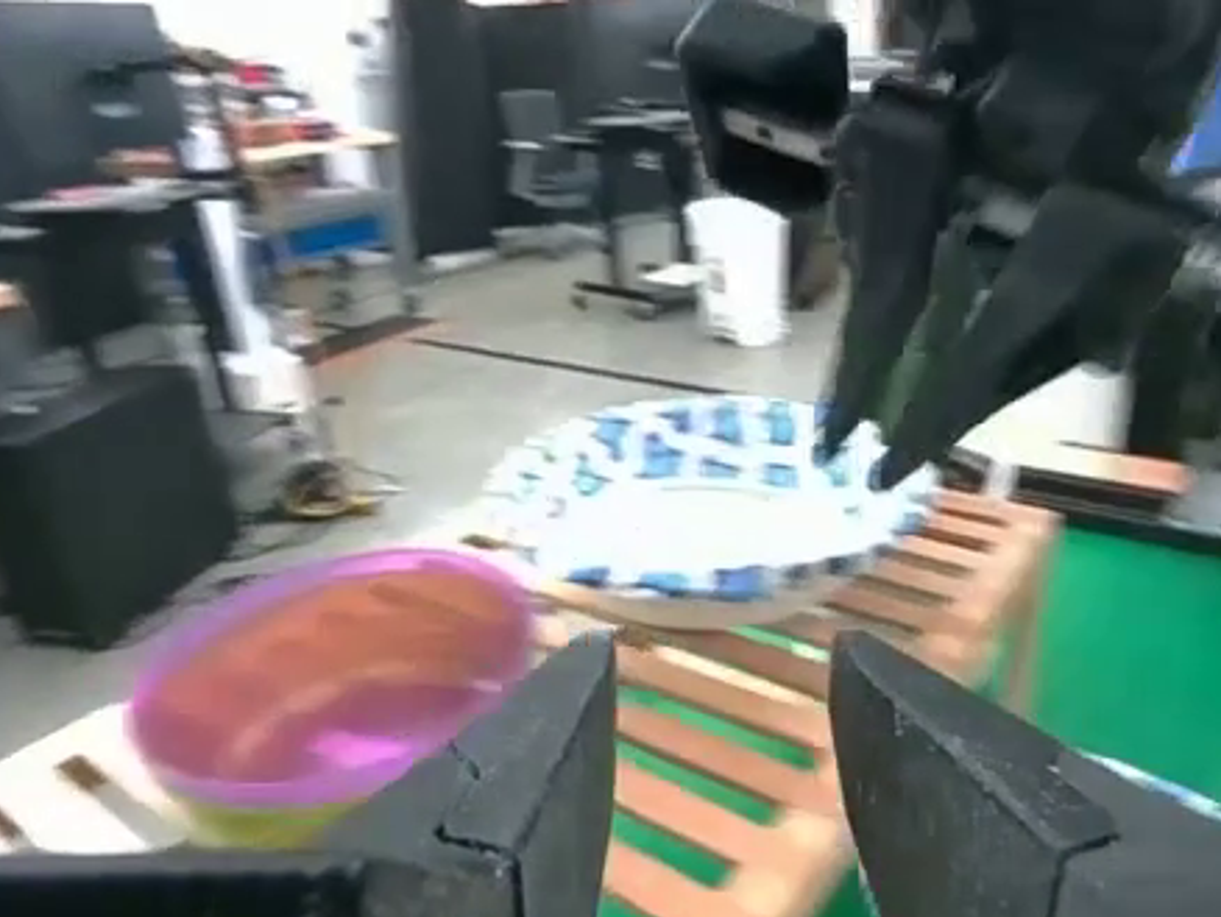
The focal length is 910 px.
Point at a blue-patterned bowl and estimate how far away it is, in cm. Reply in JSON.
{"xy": [670, 503], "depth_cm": 42.2}
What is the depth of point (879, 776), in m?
0.088
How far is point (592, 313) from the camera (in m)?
5.229
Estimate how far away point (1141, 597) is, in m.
0.663
